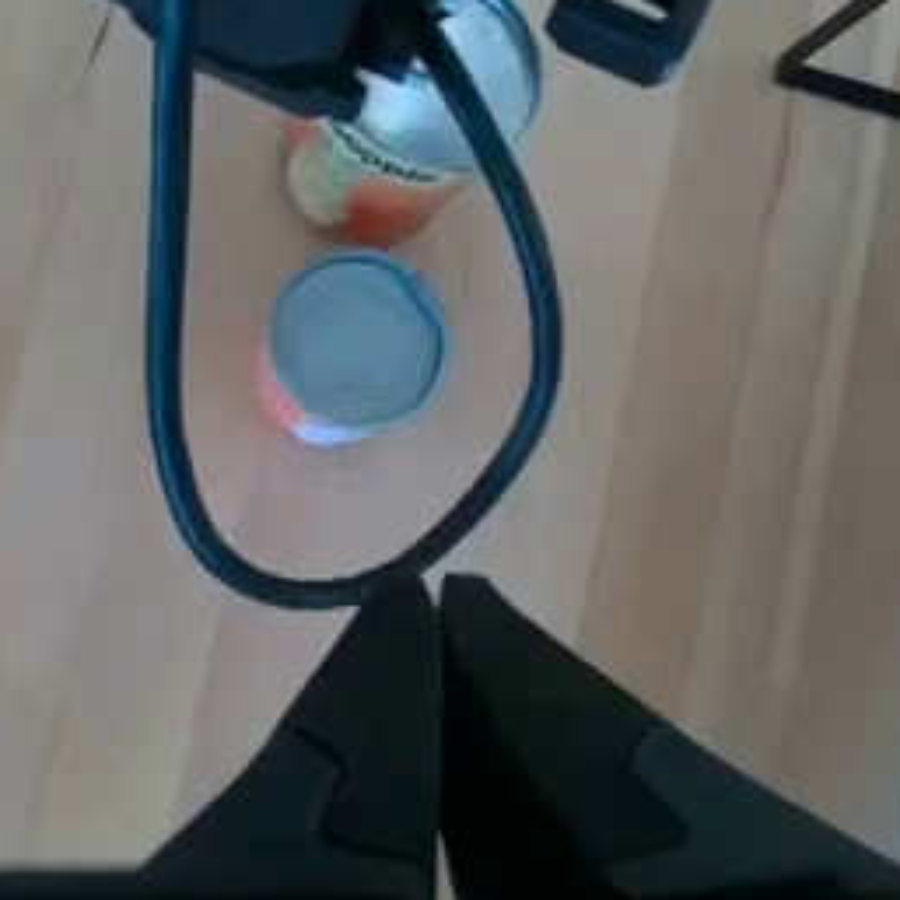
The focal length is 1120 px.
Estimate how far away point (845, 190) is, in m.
0.485
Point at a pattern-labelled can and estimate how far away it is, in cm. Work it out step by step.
Location: (355, 327)
Edge pixels: (353, 250), (353, 439)
Span in pixels = 439 − 250 = 189 px
Actual span ≈ 6.8 cm
Depth = focal length × actual span / span in pixels = 1120 × 6.8 / 189 = 40.3 cm
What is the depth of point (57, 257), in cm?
43.6
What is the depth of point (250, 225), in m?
0.448
